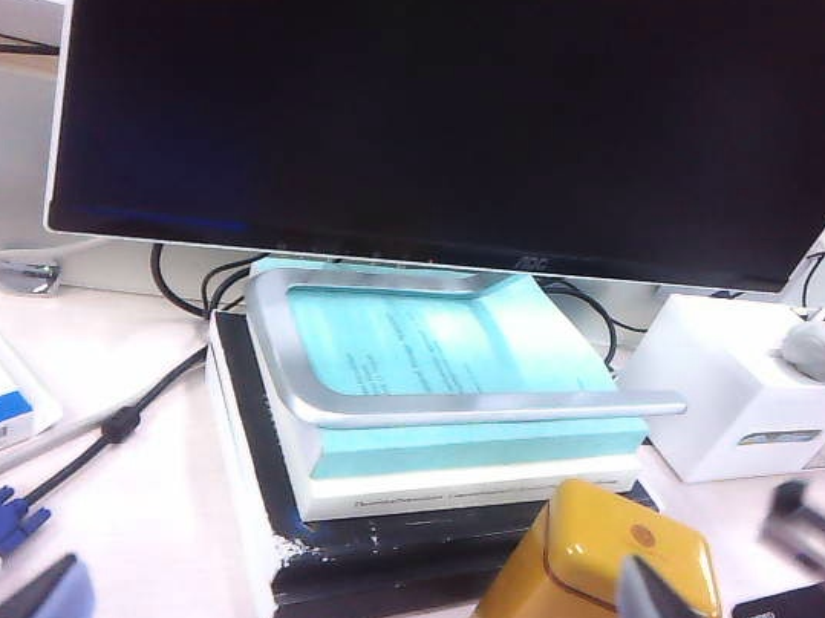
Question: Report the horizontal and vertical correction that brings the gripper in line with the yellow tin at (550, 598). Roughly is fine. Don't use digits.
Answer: right by seventy-one millimetres, then down by two hundred sixteen millimetres

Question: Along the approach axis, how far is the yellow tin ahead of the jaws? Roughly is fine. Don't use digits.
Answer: one hundred fifty-eight millimetres

